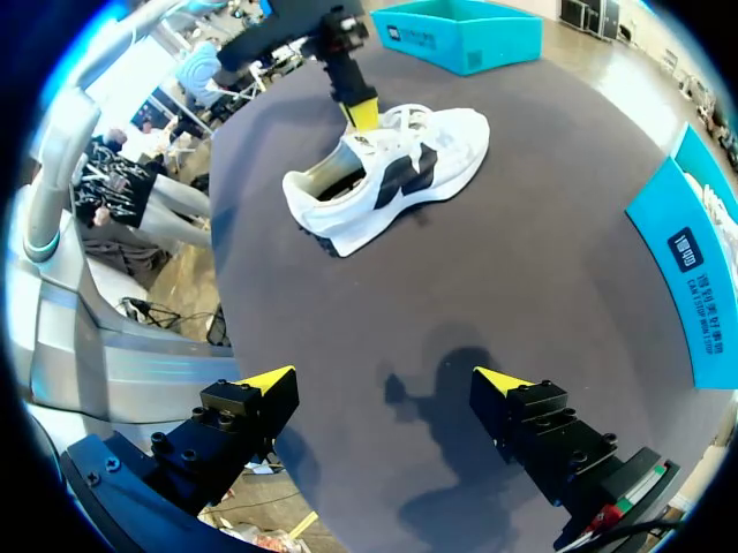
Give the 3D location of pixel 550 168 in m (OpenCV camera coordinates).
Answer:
(0.243, -0.169, 0.267)

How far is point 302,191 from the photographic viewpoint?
22.8 cm

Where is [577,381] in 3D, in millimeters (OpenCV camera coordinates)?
(225, 116, 200)

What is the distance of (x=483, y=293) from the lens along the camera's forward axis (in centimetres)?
25.9

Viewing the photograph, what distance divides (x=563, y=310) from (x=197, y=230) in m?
1.88

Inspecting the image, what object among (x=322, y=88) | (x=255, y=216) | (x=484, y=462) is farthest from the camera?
(x=322, y=88)

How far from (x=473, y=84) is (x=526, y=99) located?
0.367 feet

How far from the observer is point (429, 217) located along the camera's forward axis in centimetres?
29.8

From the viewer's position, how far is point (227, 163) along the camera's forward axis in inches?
19.52

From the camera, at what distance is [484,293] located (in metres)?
0.26

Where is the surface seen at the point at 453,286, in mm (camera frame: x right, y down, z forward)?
(78, 3, 270)

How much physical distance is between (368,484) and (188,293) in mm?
2137

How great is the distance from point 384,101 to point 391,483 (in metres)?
0.63

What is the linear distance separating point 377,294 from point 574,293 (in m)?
0.24

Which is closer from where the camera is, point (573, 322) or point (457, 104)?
point (573, 322)

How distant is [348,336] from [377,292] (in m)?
0.07

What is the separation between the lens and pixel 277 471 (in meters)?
0.70

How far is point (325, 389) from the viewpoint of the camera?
0.28 meters

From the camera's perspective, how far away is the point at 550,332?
226 millimetres

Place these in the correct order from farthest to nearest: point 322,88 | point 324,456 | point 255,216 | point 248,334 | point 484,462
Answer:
point 322,88 > point 255,216 > point 248,334 > point 324,456 > point 484,462

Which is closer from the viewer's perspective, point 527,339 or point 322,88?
point 527,339

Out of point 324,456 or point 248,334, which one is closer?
point 324,456

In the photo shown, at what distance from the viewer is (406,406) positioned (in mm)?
251
